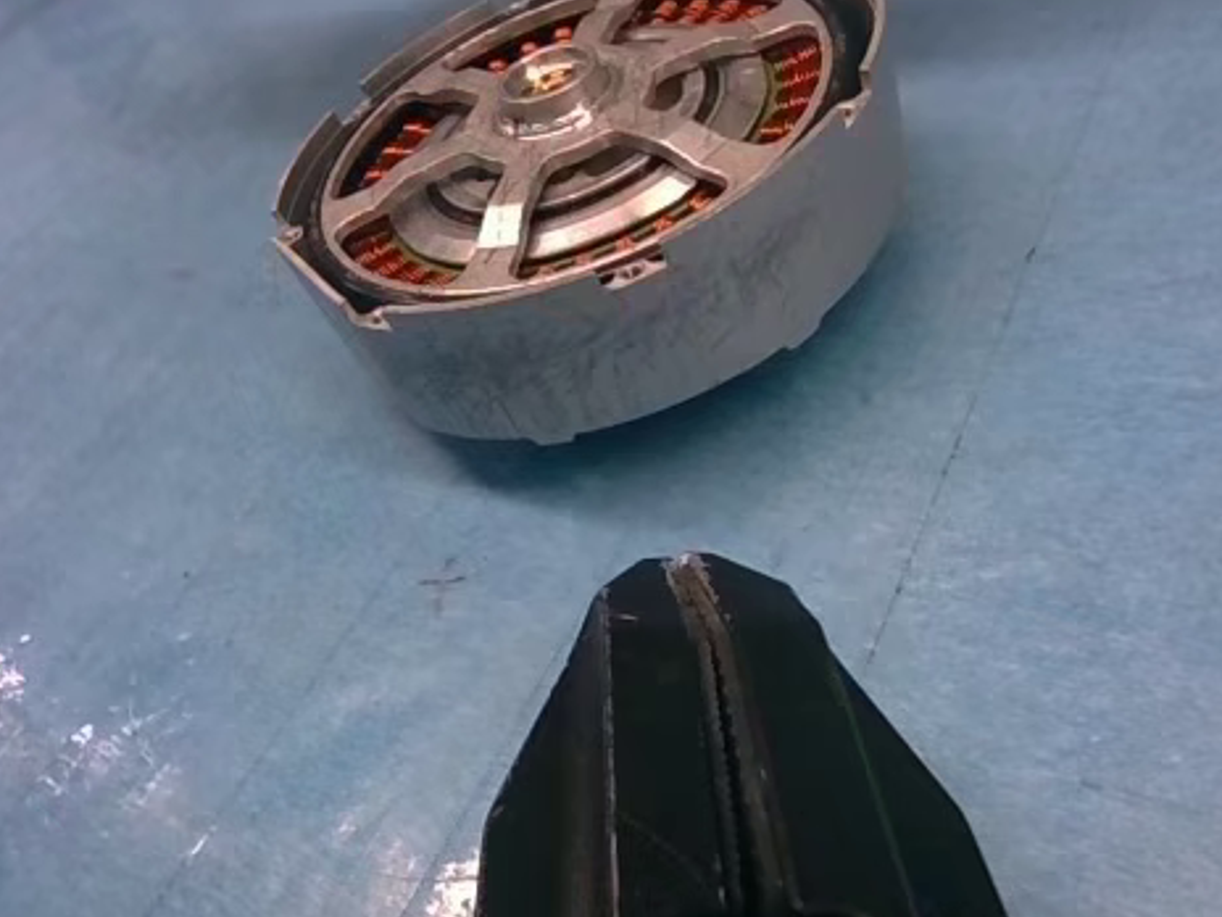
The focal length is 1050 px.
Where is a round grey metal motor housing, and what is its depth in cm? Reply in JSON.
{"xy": [609, 191], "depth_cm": 14.5}
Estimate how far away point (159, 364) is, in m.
0.216
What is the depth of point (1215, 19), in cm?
16.5
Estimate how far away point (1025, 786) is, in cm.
10.1
